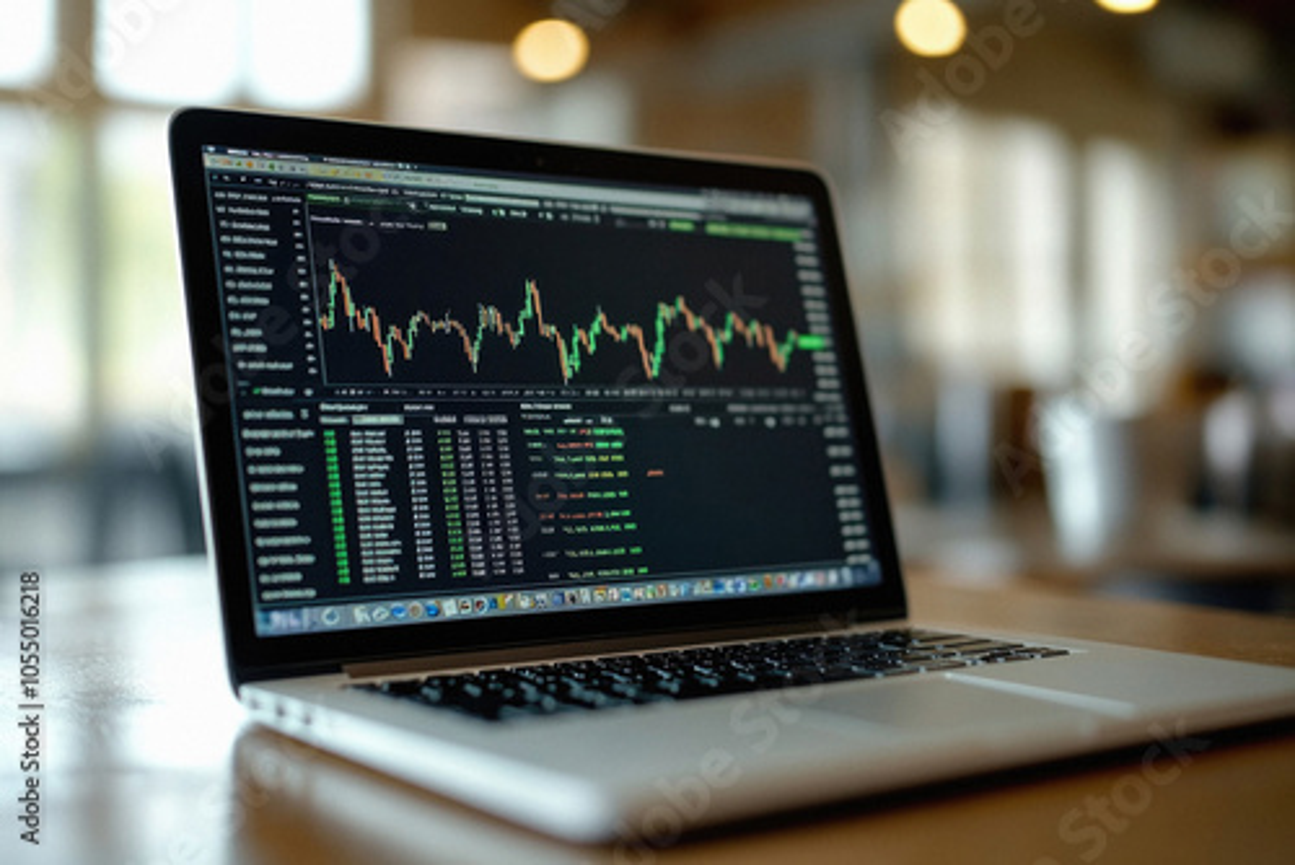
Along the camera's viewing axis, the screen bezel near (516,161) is 106.2 cm out.
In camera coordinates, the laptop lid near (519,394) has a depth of 102.3 cm.
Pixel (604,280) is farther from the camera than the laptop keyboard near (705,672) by 15.5 cm.
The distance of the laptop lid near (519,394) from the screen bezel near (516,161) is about 12.1 cm.
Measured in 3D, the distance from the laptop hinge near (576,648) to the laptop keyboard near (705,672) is 10.2 cm.
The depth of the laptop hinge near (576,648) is 100.2 cm.
